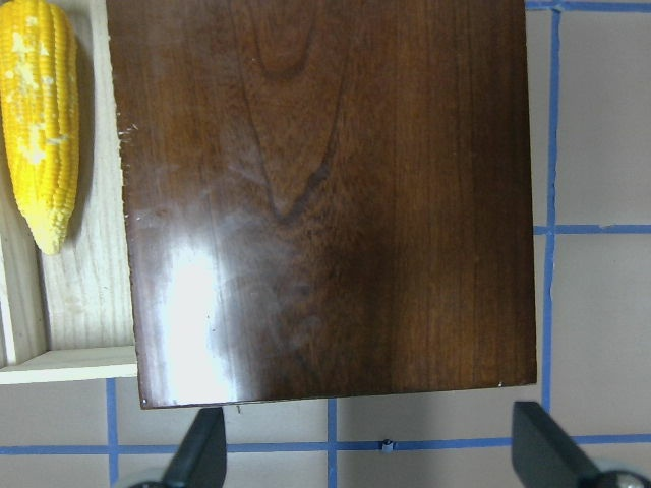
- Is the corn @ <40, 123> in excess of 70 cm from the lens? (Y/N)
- N
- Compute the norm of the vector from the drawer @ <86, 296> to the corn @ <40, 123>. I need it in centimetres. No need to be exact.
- Around 14 cm.
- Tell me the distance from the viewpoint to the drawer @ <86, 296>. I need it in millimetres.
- I'd say 392 mm.
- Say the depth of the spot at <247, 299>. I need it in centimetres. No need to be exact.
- Around 30 cm.
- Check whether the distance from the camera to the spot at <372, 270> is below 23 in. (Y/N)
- Y
